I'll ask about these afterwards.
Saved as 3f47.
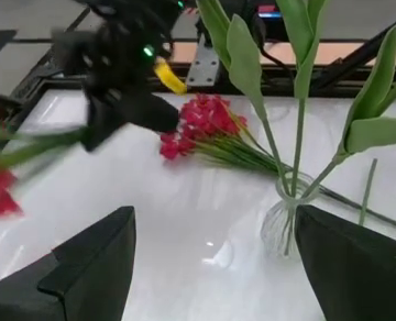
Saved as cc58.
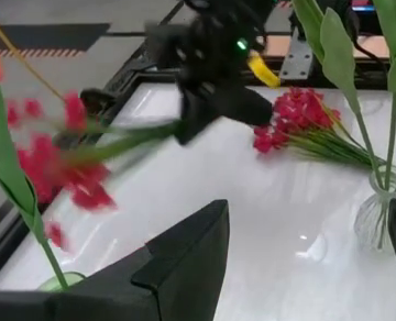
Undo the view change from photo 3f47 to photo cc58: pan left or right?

right

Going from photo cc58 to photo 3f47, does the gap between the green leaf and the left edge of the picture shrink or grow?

shrink

